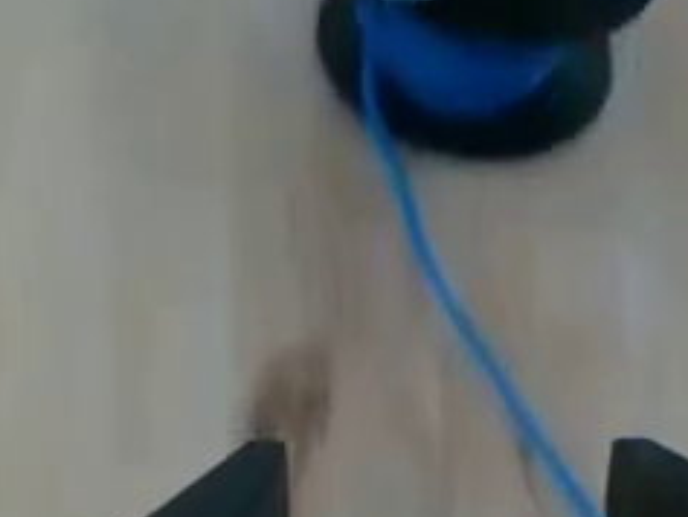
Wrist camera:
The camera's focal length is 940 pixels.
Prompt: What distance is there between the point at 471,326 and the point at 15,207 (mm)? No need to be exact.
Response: 94 mm

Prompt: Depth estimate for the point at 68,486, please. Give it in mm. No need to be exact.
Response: 156 mm

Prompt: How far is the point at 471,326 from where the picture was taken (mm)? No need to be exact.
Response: 180 mm

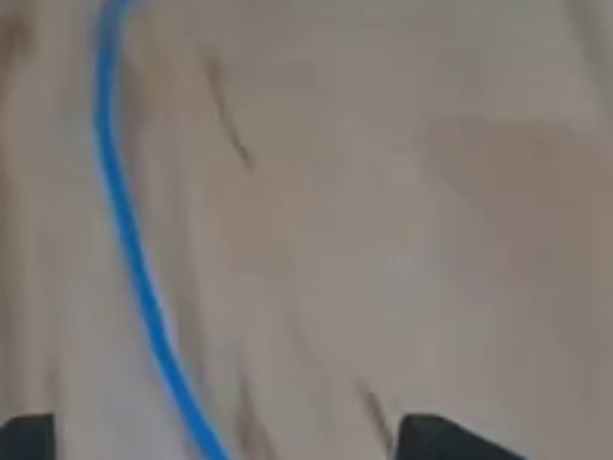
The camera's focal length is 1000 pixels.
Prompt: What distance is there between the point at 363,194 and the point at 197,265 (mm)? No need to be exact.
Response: 36 mm

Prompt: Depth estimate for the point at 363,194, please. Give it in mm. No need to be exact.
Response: 185 mm

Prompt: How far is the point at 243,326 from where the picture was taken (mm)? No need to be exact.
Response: 163 mm

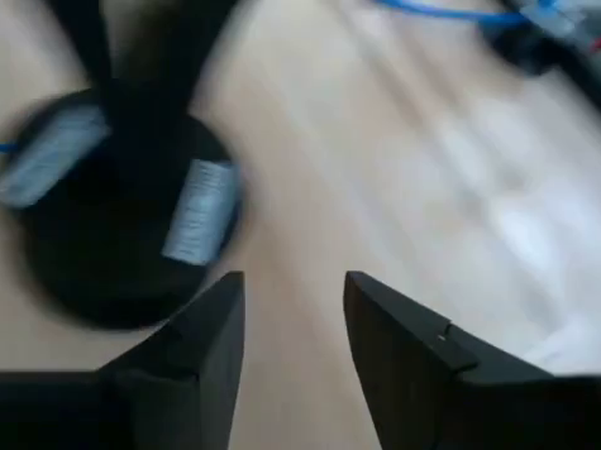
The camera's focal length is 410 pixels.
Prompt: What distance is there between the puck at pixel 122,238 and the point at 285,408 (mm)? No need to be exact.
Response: 73 mm

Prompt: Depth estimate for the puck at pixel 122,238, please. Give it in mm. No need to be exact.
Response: 112 mm

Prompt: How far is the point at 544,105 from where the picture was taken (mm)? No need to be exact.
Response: 306 mm

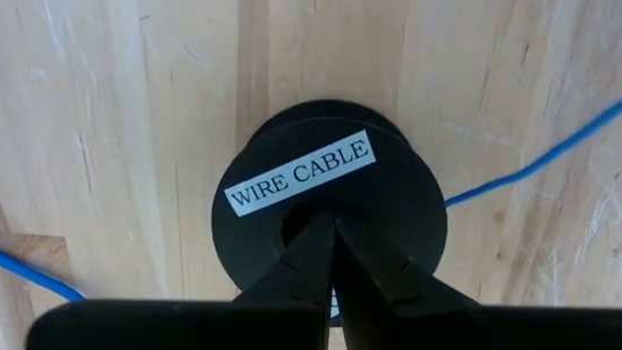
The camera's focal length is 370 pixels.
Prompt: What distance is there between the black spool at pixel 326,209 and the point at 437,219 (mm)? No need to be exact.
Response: 31 mm

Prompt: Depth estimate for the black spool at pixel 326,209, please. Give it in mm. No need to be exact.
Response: 104 mm

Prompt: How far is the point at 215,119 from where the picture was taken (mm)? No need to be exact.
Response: 132 mm

